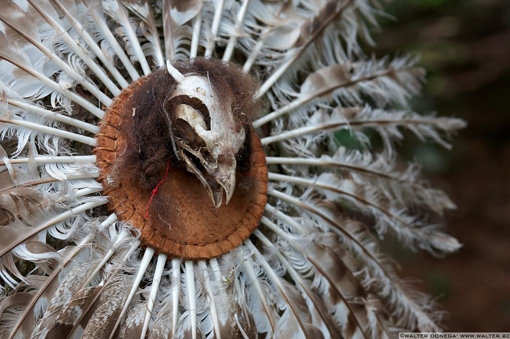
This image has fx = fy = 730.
How broad is the bird skull seen at <206, 135>?
1. 0.016m
2. 0.032m
=> 2
What does the white quill shaft seen at <154, 292> measure across?
=> 0.003m
the dark brown fur seen at <156, 127>, width
1. 0.033m
2. 0.066m
3. 0.016m
4. 0.008m
=> 2
What's the z-distance of the red thread seen at <156, 189> from the camera?
1. 1.717m
2. 3.702m
3. 0.369m
4. 0.796m
=> 3
The curved beak seen at <214, 176> — real length?
1. 0.120m
2. 0.063m
3. 0.033m
=> 3
Need to know how long the red thread seen at <156, 189> is before moving on.
1. 0.008m
2. 0.016m
3. 0.064m
4. 0.032m
=> 4
Estimate the distance that separates the brown feather seen at <63, 296> and the dark brown fur seen at <156, 127>.
1. 0.057m
2. 0.093m
3. 0.153m
=> 2
